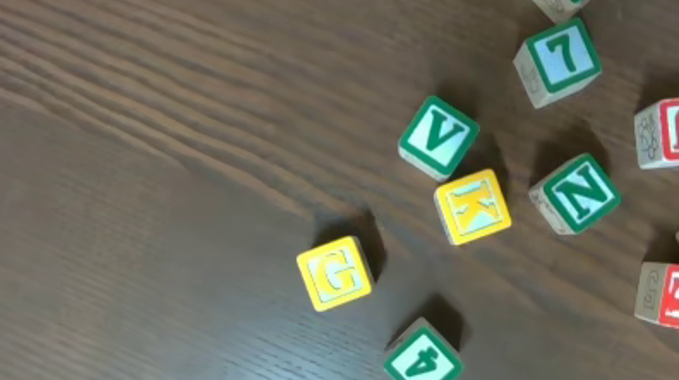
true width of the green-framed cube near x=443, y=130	3.1 centimeters
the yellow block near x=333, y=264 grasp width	3.1 centimeters
